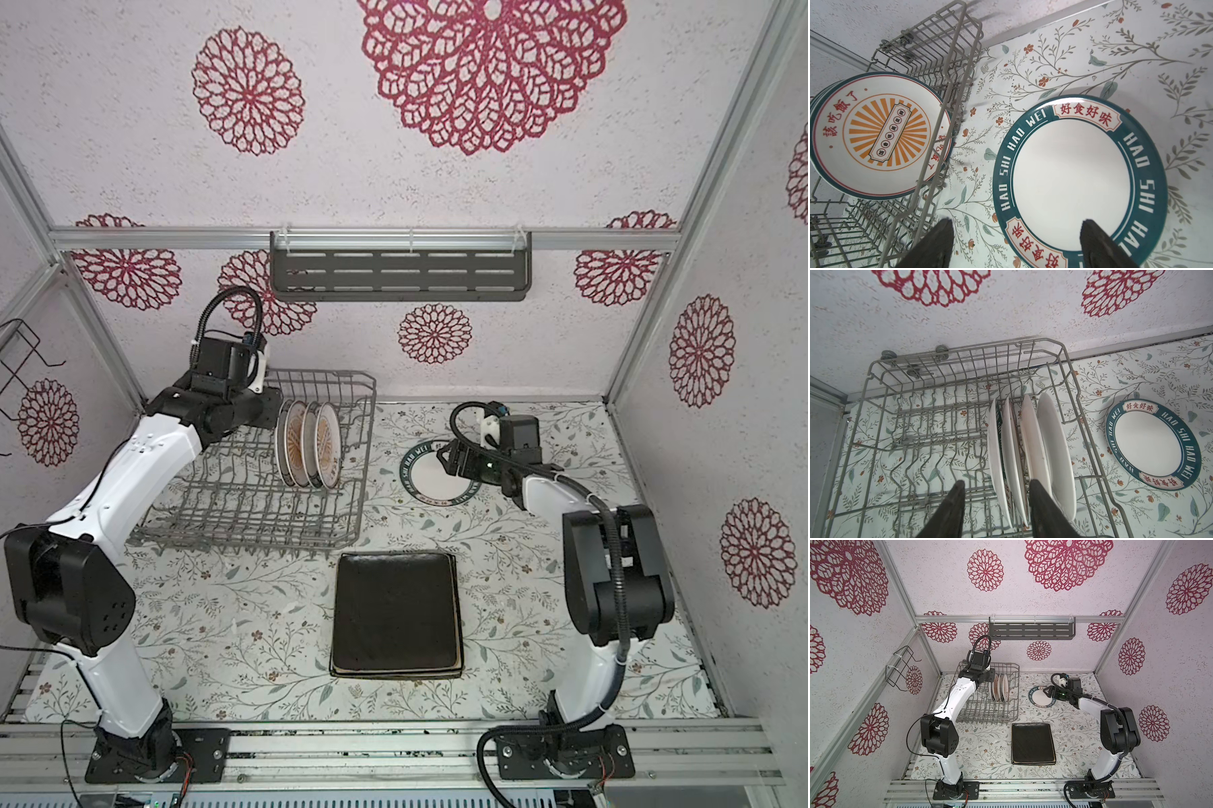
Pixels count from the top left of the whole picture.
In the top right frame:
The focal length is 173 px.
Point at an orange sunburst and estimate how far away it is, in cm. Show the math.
Position in the image: (878, 135)
Edge pixels: (887, 94), (887, 170)
Size in pixels = 170 − 94 = 76 px
Actual size ≈ 11.0 cm
Depth = focal length × actual size / size in pixels = 173 × 11.0 / 76 = 25.0 cm
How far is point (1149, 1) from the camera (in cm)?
20.6
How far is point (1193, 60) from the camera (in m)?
0.166
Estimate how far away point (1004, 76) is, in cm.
31.0
